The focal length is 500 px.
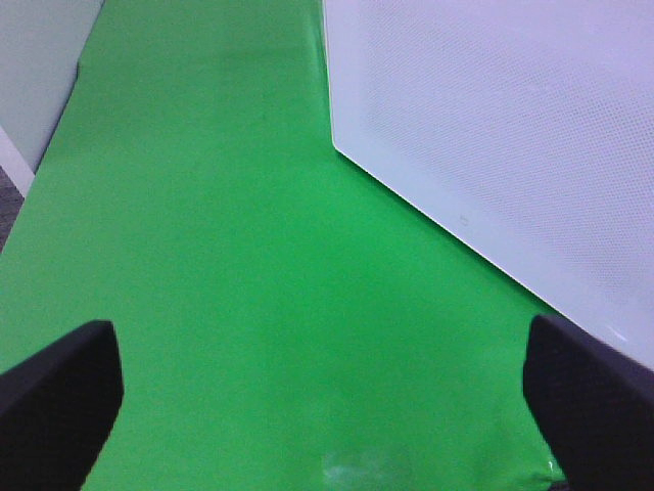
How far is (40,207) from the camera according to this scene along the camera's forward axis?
549 millimetres

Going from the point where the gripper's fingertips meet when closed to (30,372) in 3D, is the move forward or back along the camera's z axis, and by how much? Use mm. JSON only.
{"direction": "back", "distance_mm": 30}

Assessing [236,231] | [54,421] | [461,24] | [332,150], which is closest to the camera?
[54,421]

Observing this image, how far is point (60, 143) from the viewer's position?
0.624 m

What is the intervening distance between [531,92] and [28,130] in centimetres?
55.9

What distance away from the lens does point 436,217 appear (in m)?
0.474

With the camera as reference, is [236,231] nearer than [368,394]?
No

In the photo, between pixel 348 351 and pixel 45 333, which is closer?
pixel 348 351

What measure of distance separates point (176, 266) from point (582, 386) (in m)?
0.424

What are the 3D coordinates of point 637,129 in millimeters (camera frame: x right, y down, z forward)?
(170, -51, 278)

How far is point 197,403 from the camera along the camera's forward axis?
0.385 meters

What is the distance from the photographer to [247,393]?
1.270ft

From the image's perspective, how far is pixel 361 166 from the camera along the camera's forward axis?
53.6 centimetres

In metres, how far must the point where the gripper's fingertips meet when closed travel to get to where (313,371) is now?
0.286

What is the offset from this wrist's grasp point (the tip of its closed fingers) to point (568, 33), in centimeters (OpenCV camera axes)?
(13.5, -13.7, 16.1)

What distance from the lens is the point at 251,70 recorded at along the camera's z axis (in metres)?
0.706

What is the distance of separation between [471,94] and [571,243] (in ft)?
0.416

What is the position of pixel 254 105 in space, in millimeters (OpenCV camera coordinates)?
(-90, -150, 647)

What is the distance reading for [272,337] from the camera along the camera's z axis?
0.418 m

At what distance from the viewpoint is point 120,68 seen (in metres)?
0.737

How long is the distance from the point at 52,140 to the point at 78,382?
61.9 centimetres

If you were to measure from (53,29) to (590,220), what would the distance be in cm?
70.5

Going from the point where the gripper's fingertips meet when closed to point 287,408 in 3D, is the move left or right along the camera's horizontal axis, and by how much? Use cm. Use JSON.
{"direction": "left", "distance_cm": 2.8}

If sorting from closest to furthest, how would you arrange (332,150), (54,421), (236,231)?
(54,421)
(236,231)
(332,150)

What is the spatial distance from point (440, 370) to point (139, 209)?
0.346m

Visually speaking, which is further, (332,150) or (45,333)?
(332,150)

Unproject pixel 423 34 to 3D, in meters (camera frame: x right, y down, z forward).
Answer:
(0.072, -0.137, 0.369)
